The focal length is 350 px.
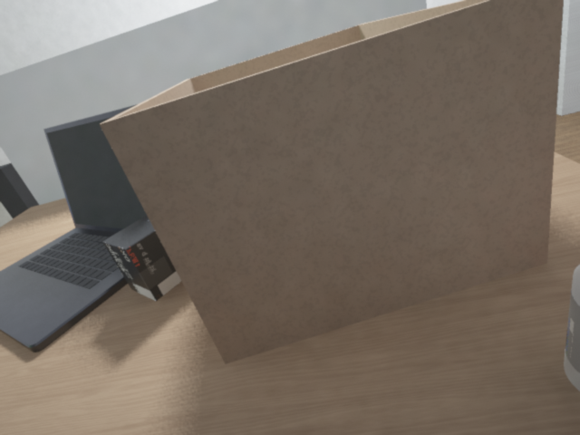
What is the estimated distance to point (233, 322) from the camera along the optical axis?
0.295 meters

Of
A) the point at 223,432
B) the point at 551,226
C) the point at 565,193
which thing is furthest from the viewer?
the point at 565,193

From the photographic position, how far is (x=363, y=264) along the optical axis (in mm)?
287

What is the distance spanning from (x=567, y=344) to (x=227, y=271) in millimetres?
230

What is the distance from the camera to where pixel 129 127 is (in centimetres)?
22.0

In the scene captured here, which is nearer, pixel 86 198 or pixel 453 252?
pixel 453 252

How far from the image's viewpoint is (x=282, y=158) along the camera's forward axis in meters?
0.241

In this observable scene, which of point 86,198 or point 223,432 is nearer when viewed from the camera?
point 223,432

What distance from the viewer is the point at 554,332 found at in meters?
0.254

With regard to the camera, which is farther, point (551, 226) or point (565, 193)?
point (565, 193)

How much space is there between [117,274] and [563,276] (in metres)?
0.518

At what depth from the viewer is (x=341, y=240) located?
27.5cm

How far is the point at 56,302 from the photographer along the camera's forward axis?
1.565 feet

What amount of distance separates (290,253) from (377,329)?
104 millimetres

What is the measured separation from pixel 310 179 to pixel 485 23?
0.147 m

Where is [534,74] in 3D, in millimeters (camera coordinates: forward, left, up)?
(239, -166, 97)

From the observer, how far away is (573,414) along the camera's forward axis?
0.206 m

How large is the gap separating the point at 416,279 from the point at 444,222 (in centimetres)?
5.5

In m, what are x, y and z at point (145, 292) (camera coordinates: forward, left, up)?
(0.440, 0.181, -0.094)

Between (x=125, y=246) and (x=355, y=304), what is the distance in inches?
10.55

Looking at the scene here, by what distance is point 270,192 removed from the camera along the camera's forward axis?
0.250 metres

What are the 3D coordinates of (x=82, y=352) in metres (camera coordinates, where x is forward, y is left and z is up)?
(0.386, 0.227, -0.148)

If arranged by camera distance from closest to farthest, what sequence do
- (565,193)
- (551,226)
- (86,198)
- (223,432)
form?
(223,432)
(551,226)
(565,193)
(86,198)
